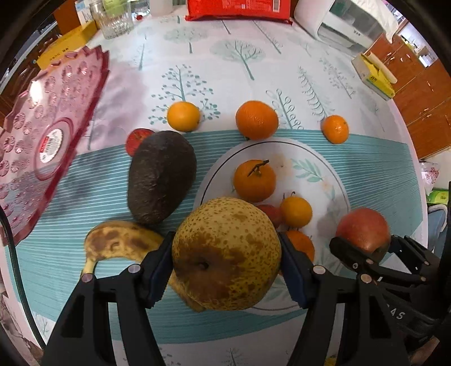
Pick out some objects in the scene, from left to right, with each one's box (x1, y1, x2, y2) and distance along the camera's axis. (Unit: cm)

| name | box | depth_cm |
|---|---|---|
| brown spotted banana | [81, 221, 205, 312] | 11.7 |
| red tomato | [125, 128, 154, 157] | 14.3 |
| dark avocado | [127, 131, 196, 225] | 11.9 |
| white plate | [194, 137, 350, 315] | 19.2 |
| red tomato | [256, 204, 283, 229] | 15.3 |

